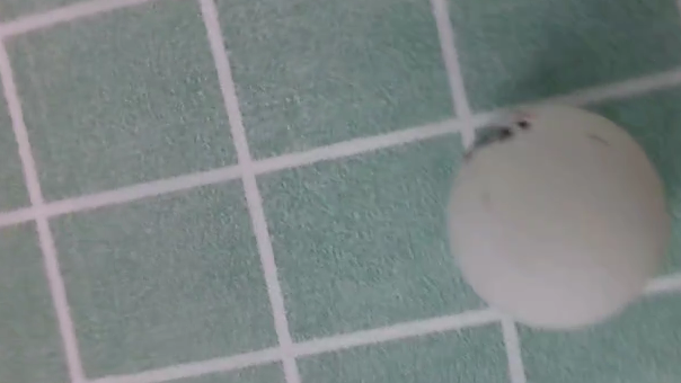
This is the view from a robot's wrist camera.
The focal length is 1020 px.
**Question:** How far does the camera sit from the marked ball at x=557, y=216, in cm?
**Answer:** The camera sees the marked ball at x=557, y=216 at a depth of 17.4cm.

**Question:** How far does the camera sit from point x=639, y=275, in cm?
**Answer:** The camera sees point x=639, y=275 at a depth of 17.5cm.

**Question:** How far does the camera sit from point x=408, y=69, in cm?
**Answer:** The camera sees point x=408, y=69 at a depth of 20.9cm.

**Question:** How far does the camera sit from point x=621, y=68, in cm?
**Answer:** The camera sees point x=621, y=68 at a depth of 19.6cm.

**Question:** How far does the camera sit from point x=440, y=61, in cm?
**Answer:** The camera sees point x=440, y=61 at a depth of 20.7cm.

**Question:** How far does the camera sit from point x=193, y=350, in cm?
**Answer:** The camera sees point x=193, y=350 at a depth of 22.6cm.

